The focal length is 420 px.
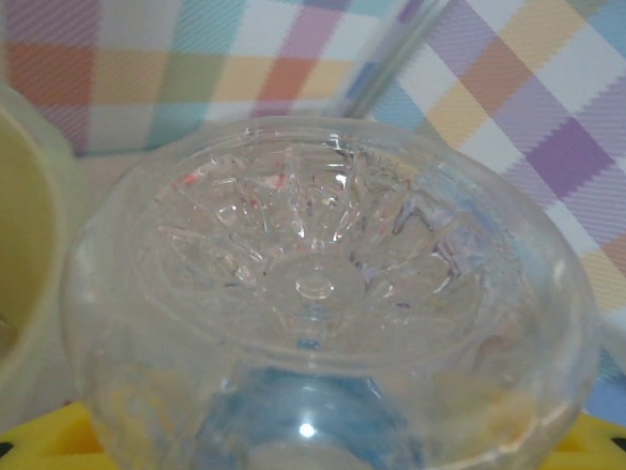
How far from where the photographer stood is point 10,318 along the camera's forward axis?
38.1 centimetres

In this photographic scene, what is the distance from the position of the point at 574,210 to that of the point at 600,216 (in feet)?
0.12

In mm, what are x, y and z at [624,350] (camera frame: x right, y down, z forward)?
(464, 172, 626)

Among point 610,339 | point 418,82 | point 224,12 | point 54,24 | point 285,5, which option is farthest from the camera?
point 418,82

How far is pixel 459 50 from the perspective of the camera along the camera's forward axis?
28.13 inches

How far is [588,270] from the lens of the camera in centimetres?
63.9

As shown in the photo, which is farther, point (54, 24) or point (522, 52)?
point (522, 52)

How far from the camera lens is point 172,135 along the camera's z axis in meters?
0.67

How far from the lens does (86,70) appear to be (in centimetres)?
49.4

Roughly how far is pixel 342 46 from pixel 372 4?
0.08 metres

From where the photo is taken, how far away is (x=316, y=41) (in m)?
0.66

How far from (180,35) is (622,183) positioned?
627 millimetres

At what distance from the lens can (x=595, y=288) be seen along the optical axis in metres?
0.64

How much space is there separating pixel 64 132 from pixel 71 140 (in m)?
0.02

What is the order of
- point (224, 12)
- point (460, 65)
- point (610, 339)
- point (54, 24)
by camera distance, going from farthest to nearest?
point (460, 65) > point (610, 339) > point (224, 12) > point (54, 24)

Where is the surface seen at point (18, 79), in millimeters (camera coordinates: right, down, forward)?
(-328, -173, 459)

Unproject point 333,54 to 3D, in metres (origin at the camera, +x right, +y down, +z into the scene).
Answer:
(0.034, -0.306, 0.712)

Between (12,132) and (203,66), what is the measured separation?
408 mm

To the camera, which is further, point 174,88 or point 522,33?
point 522,33

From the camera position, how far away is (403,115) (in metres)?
0.82

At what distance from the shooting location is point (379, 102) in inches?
33.61

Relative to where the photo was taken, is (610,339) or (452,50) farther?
(452,50)

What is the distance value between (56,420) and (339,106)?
2.796ft
